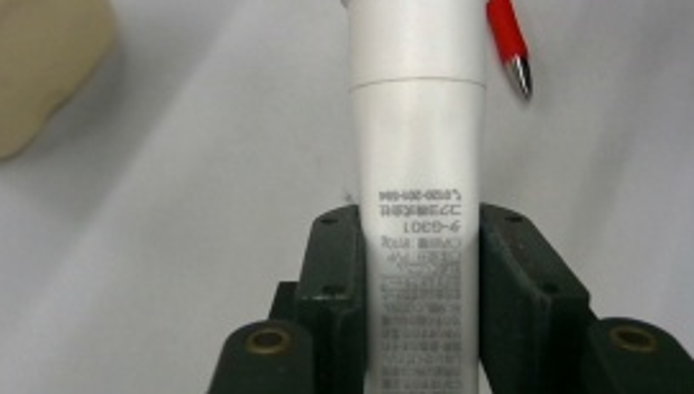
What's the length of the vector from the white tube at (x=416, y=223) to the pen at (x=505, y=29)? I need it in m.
0.17 meters
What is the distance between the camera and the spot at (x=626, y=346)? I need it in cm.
7 centimeters
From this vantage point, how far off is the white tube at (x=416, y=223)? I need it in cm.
9 centimeters
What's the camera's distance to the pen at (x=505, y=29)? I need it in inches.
9 inches
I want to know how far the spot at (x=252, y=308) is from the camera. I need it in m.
0.20 meters
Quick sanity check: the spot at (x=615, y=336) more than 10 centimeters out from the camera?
nope
